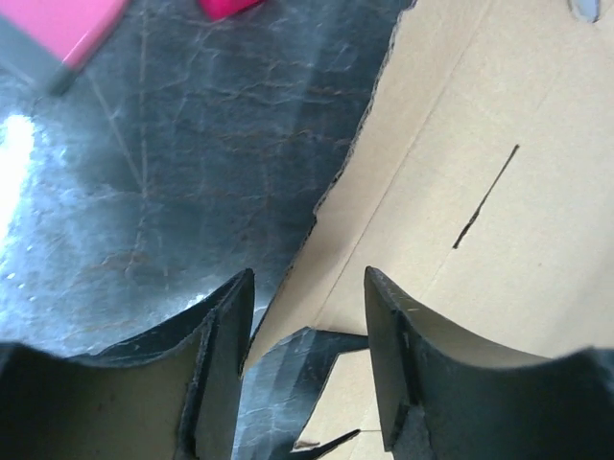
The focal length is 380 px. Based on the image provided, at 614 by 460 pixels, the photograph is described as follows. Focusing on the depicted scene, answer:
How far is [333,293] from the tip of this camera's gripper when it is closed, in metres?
0.04

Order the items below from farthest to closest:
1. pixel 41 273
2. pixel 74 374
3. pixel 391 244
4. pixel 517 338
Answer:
pixel 517 338
pixel 391 244
pixel 41 273
pixel 74 374

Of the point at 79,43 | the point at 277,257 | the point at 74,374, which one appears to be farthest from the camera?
the point at 277,257

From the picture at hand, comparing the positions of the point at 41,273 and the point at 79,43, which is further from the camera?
the point at 41,273

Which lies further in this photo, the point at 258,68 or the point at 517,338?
the point at 517,338

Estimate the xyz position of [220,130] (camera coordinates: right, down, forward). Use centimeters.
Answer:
(-3.5, -3.8, 14.4)

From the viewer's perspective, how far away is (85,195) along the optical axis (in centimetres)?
12.8

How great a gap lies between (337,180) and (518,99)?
109 mm

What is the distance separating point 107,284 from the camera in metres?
0.14

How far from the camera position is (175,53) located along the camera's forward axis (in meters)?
0.13

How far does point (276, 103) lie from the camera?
152 millimetres

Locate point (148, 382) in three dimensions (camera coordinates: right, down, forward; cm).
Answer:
(-2.4, 2.2, 5.4)

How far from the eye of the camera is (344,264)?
0.601 ft

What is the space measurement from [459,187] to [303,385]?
0.13 meters

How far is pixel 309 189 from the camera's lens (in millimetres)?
168

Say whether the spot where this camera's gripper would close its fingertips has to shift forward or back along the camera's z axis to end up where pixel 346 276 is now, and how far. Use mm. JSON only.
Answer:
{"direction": "forward", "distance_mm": 37}

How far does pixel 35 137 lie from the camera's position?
11.7 centimetres

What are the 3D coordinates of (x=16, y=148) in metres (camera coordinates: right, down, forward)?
(-0.092, -0.026, 0.116)

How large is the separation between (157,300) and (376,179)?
109 mm

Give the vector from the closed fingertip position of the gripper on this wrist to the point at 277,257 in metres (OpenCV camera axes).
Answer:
(-0.014, -0.007, 0.020)

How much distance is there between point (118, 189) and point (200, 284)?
0.160 ft

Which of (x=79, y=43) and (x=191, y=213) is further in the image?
(x=191, y=213)

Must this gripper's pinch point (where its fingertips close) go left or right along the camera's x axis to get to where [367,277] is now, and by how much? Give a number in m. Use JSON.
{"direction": "right", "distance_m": 0.022}

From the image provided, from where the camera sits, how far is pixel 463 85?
177 mm

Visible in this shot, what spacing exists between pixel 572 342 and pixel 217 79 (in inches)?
14.26

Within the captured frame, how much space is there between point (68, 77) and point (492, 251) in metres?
0.23

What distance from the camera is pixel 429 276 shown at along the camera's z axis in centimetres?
20.9
